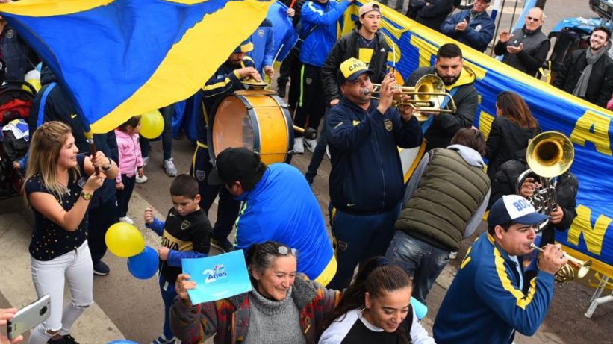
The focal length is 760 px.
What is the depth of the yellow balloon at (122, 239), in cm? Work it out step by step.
Endpoints: (104, 239), (144, 239)
Physical span ≈ 21.7 cm
Span in pixels = 144 - 104 = 40 px
Depth = focal length × physical span / span in pixels = 760 × 21.7 / 40 = 412.3 cm
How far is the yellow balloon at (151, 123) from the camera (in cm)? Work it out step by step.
Endpoints: (152, 110), (152, 139)
Physical span ≈ 25.9 cm
Span in pixels = 139 - 110 = 29 px
Depth = focal length × physical span / span in pixels = 760 × 25.9 / 29 = 678.8 cm
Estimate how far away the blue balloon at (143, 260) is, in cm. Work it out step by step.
Endpoints: (146, 245), (146, 279)
Physical span ≈ 19.2 cm
Span in pixels = 279 - 245 = 34 px
Depth = focal length × physical span / span in pixels = 760 × 19.2 / 34 = 429.2 cm
